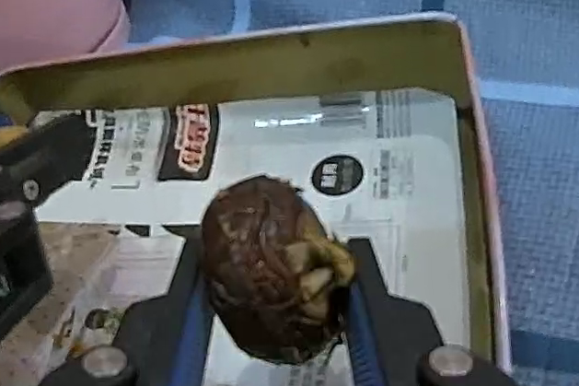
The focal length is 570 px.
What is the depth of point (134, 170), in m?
0.226
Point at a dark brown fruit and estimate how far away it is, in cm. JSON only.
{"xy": [275, 272], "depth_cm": 9.9}
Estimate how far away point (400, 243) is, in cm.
17.1
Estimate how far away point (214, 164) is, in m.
0.218
